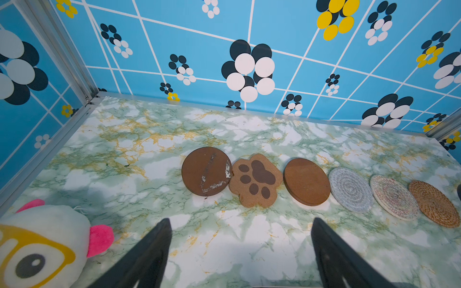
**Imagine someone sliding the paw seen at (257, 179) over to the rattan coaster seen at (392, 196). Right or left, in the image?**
Right

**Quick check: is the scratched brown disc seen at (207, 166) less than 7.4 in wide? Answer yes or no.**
Yes

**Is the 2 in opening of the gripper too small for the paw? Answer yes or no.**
Yes

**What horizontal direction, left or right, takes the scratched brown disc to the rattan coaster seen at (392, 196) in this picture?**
Right

